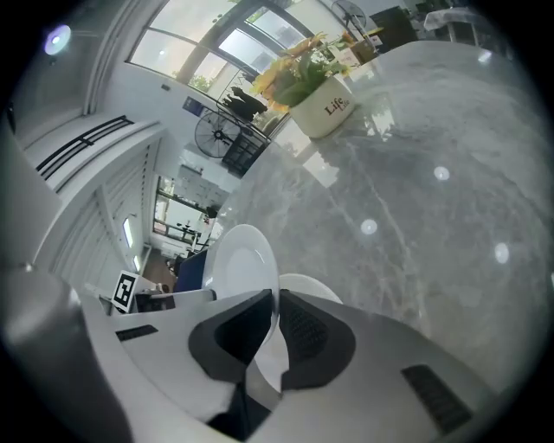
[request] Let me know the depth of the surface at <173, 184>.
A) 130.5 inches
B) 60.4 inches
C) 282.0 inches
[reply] A) 130.5 inches
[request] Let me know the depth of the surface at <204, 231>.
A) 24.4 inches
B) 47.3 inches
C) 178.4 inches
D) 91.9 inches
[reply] C) 178.4 inches
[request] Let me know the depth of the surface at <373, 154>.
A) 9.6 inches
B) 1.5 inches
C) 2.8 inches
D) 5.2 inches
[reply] D) 5.2 inches
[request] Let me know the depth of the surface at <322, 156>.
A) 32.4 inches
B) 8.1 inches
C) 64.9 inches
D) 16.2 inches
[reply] B) 8.1 inches
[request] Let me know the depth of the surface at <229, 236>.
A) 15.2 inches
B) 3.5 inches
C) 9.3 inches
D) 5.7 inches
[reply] D) 5.7 inches
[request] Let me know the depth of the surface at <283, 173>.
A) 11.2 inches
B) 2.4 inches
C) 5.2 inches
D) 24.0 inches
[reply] A) 11.2 inches
